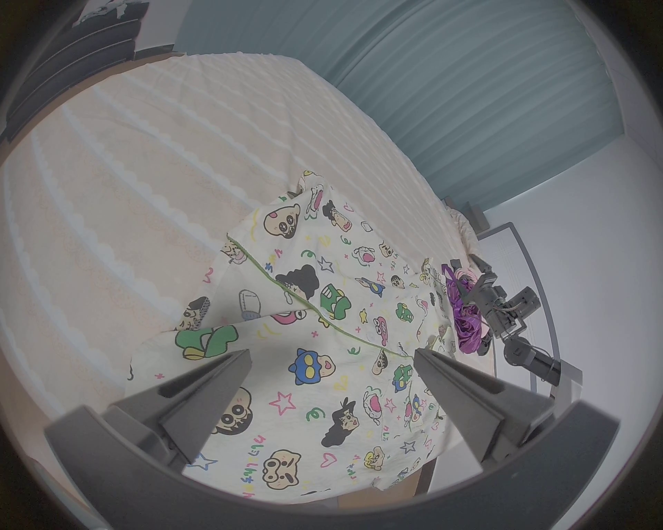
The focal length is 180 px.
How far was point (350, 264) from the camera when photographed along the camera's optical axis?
0.288 meters

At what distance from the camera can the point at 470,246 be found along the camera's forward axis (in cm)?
101.9

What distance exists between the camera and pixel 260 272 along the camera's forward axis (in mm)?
193

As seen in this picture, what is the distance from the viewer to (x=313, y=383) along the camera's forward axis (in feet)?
0.583

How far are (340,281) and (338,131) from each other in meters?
0.510

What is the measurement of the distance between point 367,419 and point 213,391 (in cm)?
23.7

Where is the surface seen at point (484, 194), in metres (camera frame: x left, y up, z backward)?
(-1.498, 0.686, -1.335)

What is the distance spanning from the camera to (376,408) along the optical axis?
21.5cm

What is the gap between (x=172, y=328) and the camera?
0.396 ft

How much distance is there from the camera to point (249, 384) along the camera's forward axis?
0.141m

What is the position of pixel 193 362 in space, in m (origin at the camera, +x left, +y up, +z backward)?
(0.119, -0.085, -0.120)

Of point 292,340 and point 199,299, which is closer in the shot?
point 199,299

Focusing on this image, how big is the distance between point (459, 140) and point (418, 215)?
1070mm

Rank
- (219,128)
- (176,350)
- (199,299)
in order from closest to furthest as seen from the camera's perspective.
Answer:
(176,350) < (199,299) < (219,128)

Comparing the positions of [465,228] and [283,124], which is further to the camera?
[465,228]

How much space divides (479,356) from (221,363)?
3.504ft

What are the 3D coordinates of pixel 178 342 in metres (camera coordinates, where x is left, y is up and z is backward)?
(0.132, -0.067, -0.119)

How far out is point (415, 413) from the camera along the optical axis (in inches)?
9.97

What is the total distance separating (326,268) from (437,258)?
0.541 meters

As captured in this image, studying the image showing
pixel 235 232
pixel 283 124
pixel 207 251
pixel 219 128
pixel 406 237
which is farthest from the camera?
pixel 406 237

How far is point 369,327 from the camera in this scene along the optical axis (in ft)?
0.843

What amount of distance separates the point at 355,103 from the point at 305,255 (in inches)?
54.75

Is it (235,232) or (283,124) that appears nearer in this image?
(235,232)
